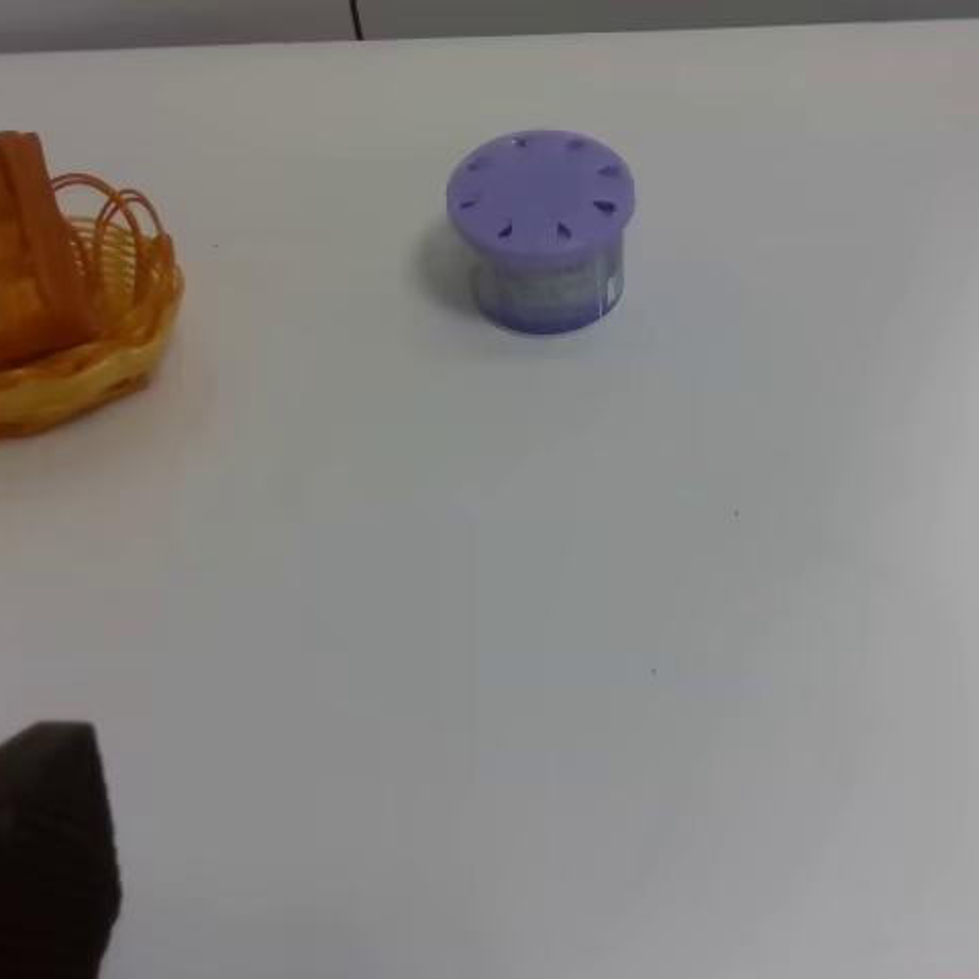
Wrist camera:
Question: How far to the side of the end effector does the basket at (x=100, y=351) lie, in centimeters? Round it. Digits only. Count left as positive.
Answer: 20

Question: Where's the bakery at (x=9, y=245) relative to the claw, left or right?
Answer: left

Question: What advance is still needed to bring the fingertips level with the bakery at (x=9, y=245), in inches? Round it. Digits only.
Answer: 15

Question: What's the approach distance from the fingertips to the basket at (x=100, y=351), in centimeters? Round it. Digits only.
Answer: 36

